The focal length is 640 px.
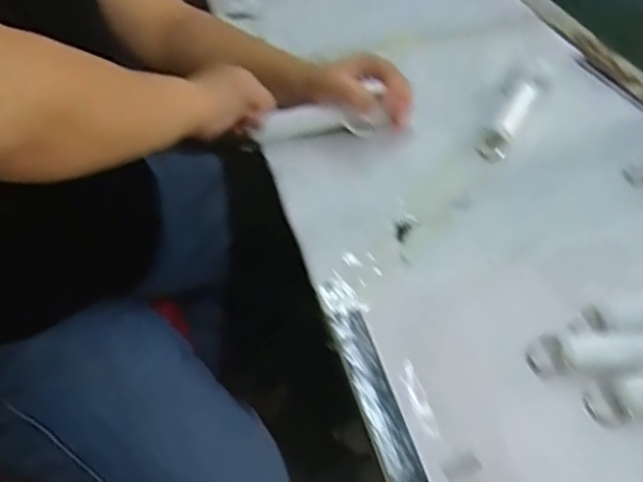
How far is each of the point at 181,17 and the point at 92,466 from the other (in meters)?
0.460

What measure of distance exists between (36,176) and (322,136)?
1.010 feet

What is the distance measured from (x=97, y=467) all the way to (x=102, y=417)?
44 millimetres

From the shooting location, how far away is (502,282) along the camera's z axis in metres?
0.508

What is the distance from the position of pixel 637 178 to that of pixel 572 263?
0.131m

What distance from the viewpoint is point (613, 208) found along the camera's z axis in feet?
1.796

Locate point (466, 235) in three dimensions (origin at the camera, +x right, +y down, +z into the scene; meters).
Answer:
(0.125, -0.005, 0.549)

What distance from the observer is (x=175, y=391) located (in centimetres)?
65.7

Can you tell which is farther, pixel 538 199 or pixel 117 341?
pixel 117 341

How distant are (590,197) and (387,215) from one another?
0.600 ft

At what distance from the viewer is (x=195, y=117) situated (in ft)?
1.606

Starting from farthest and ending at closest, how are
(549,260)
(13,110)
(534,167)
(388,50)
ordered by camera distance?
(388,50)
(534,167)
(549,260)
(13,110)

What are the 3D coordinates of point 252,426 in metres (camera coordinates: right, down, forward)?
(-0.072, 0.193, 0.672)

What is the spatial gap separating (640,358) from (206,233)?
0.555 meters

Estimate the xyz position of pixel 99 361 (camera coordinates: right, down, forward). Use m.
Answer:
(-0.218, 0.118, 0.645)

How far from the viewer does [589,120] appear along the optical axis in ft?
2.086

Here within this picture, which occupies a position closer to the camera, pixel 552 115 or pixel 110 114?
pixel 110 114

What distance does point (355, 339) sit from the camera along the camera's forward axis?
1.577ft

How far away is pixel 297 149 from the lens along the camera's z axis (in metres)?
0.634

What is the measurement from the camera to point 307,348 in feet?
3.361

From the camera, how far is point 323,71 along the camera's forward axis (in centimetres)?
62.2

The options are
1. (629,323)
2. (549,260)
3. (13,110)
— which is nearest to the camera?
(13,110)

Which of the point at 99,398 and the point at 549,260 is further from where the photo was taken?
the point at 99,398
